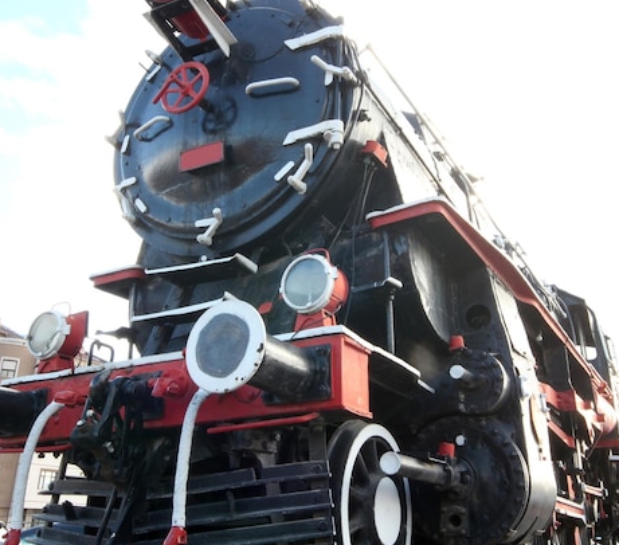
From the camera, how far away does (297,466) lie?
2.78m

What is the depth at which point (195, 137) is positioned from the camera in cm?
432

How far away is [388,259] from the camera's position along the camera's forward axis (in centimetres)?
362

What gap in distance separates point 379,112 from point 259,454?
86.4 inches

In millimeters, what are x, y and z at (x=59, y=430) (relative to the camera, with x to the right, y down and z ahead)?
(-1204, 760, 3321)

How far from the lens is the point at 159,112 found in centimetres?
462

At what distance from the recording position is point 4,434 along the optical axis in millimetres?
3552

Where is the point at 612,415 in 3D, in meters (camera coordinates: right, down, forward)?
(3.39, 1.60, 7.90)

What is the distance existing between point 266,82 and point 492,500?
8.54 feet

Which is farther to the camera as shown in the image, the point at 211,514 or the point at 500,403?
the point at 500,403

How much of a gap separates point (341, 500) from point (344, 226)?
5.46ft

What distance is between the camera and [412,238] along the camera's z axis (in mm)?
3747

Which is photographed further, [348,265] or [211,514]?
[348,265]

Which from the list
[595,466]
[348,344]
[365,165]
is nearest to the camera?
[348,344]

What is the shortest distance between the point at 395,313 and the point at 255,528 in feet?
5.00

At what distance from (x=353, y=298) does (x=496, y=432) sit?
1042mm

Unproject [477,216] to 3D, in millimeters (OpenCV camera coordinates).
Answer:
(1471, -490, 6148)

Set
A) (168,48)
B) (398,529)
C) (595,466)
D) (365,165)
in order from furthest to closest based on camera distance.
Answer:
(595,466), (168,48), (365,165), (398,529)

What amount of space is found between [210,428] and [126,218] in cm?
204

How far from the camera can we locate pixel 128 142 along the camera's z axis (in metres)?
4.70

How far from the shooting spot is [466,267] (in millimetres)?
4346

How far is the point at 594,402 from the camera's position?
684 cm

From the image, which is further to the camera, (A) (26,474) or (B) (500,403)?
(B) (500,403)
